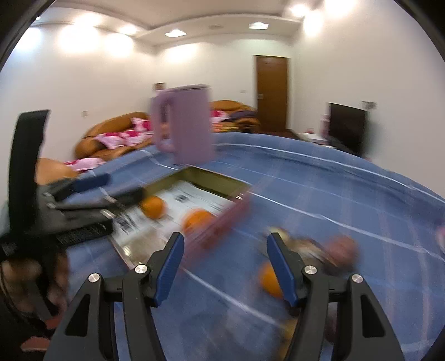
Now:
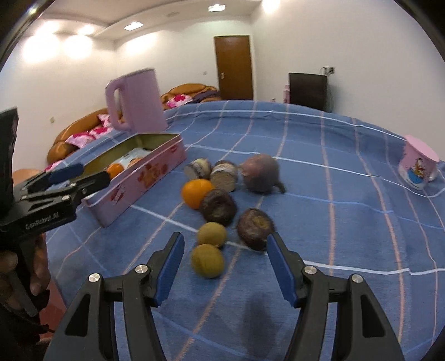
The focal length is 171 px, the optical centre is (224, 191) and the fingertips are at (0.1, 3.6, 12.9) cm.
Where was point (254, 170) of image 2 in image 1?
[340, 257]
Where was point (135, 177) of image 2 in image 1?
[201, 243]
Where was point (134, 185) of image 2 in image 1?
[196, 252]
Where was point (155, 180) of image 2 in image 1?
[217, 241]
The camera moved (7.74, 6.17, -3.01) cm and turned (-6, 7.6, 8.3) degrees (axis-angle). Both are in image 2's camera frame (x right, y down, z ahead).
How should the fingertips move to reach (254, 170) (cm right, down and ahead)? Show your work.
Match in image 1: (340, 257)
Lens distortion: too large to triangulate
Estimated depth ≈ 19.0 cm
Right of the camera = (x - centre x) · depth / focal length = (254 - 224) · 19.0 / 171 = 3.3 cm
Down from the camera = (y - centre y) · depth / focal length = (170 - 191) · 19.0 / 171 = -2.3 cm
Offset = (right, down, depth) - fingertips = (3.3, -2.3, 19.0) - (0.1, 3.6, 12.9) = (3.2, -5.9, 6.1) cm
Is that point where the fingertips would close? no
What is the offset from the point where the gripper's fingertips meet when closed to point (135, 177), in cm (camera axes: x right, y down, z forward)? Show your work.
Match in image 1: (201, 243)
Lens distortion: large, but it mostly cancels out here
Corrected for the turn = (201, 243) rotated by (6, -7.6, -8.3) degrees = (185, 229)
Parallax in y = 229 - 177 = 52 px
Pixels from centre = 229 - 191 = 38 px
Depth = (focal length · move down - pixels from centre · move ahead) / parallax = (171 · 6.17 - 38 · (-3.01)) / 52 = (1055.07 - (-114.38)) / 52 = 1169.45 / 52 = 22.5 cm
Right of the camera ≈ -12.9 cm
Down from the camera ≈ -2.0 cm
Offset = (right, down, depth) - fingertips = (-12.9, -2.0, 22.5) - (0.1, 3.6, 12.9) = (-13.0, -5.6, 9.6) cm
Is that point where the fingertips would close? no
